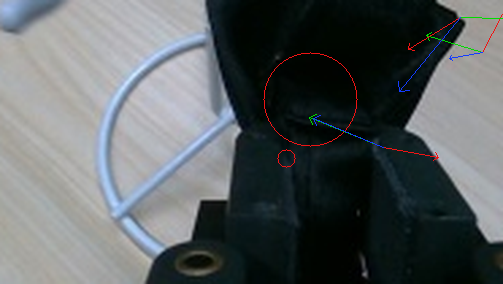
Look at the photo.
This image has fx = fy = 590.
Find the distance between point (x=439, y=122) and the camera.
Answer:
Its depth is about 30.8 centimeters.
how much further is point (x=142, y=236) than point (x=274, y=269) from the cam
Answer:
It's 19.7 centimeters deeper.
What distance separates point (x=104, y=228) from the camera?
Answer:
About 27.9 centimeters from the camera.
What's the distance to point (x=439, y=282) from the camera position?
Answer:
7.5 centimeters or so.
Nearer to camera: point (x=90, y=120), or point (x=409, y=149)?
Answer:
Point (x=409, y=149).
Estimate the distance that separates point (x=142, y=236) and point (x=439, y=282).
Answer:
That's roughly 21.2 centimeters.
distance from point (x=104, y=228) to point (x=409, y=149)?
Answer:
Around 21.3 centimeters, point to point.
